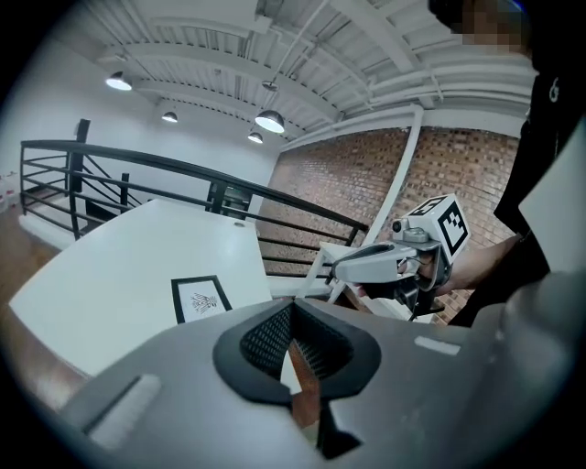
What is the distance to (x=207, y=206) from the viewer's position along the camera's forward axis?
2.868ft

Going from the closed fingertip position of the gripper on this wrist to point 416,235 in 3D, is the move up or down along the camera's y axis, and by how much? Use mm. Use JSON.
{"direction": "up", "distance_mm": 49}

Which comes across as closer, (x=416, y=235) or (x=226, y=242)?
(x=416, y=235)

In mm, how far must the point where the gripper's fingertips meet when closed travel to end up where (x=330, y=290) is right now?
1757

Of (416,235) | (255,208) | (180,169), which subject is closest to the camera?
(416,235)

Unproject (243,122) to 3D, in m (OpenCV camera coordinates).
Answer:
(-1.832, -4.101, 4.170)

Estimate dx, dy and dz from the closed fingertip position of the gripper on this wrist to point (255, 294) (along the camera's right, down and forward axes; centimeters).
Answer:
(-10.6, 11.3, 23.5)

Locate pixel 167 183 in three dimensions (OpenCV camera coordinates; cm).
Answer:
(-456.5, -177.8, 384.9)

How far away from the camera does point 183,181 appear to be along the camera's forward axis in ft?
13.654

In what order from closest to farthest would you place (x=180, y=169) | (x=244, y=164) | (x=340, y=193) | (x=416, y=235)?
(x=416, y=235), (x=180, y=169), (x=340, y=193), (x=244, y=164)

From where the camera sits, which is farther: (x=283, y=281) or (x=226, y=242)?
(x=283, y=281)

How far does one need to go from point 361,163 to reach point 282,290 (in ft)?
6.560

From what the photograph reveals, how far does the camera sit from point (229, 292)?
0.315 metres

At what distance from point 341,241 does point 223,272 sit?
5.742ft

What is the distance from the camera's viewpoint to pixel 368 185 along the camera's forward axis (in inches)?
63.77

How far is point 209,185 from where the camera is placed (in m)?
4.909

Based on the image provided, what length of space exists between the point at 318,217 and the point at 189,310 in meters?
2.384

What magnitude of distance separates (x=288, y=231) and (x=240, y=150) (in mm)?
3907

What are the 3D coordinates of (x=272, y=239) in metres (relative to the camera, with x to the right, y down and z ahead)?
(-0.182, 0.065, 1.241)

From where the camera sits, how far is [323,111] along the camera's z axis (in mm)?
2145

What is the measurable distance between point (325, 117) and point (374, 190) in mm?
1998

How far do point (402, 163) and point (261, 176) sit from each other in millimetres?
5389

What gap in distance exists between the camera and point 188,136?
3444 mm

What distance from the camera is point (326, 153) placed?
2638mm

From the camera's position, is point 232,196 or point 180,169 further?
point 232,196

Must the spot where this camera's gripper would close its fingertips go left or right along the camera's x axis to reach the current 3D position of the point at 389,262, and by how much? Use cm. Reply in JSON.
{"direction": "right", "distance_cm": 8.9}

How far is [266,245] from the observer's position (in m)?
4.444
